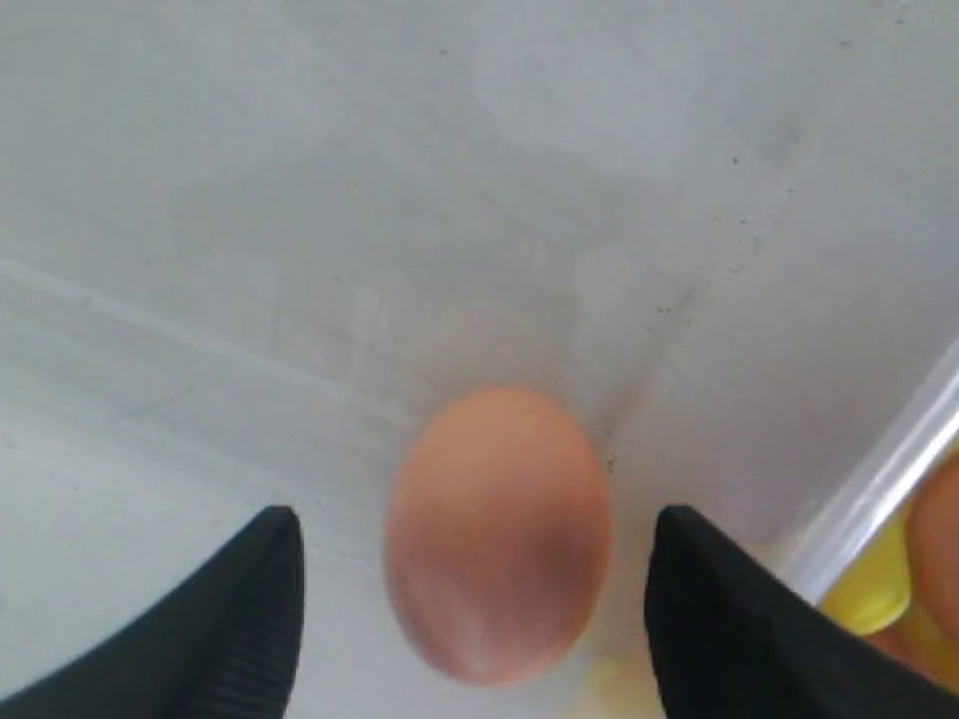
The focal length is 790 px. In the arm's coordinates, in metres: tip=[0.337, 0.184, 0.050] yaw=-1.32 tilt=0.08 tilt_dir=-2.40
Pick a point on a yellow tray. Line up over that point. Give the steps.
Yellow tray: pixel (879, 587)
Spot straight below the gripper: (485, 562)
Gap right in the picture ≈ 0.064 m
Gap up in the picture ≈ -0.007 m
Picture right, in the arm's axes = (cos(yaw), sin(yaw)) = (cos(-1.32), sin(-1.32)) = (0.248, -0.969)
Picture up, in the arm's axes = (-sin(yaw), cos(yaw)) = (0.969, 0.248)
Move = gap right × picture right + gap up × picture up = 0.064 × (0.248, -0.969) + (-0.007) × (0.969, 0.248) = (0.009, -0.064) m
Target = tip + move = (0.337, 0.184) + (0.009, -0.064) = (0.346, 0.120) m
Length of the move = √(0.009² + (-0.064)²) = 0.065 m
Lined up to begin with (within 0.02 m)? 0.065 ≥ 0.02, so no
